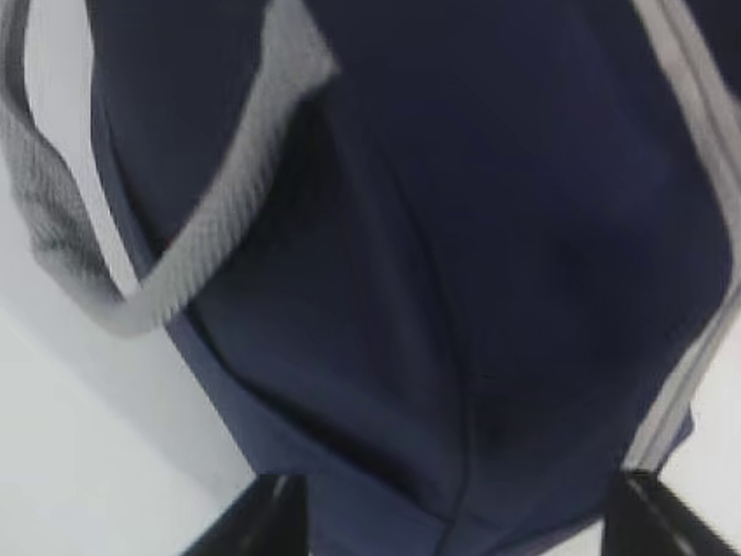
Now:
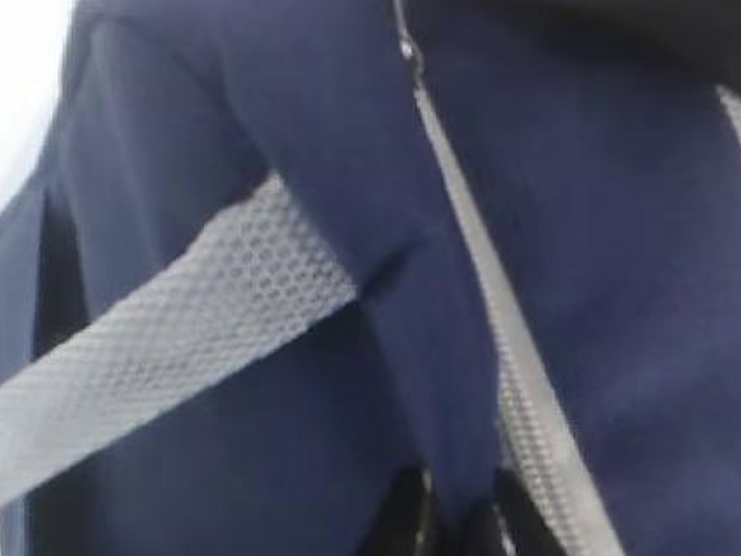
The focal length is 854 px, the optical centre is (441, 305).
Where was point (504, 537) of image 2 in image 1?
on the gripper
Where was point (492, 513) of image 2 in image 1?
on the gripper
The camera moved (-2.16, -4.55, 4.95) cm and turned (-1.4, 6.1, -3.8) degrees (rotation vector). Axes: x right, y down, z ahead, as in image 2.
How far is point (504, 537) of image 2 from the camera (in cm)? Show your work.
Same point in image 1: it moves with the camera, so can't triangulate
Estimated depth ~ 9.5 cm
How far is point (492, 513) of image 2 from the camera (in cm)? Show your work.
Same point in image 1: it moves with the camera, so can't triangulate
Estimated depth ~ 10.1 cm
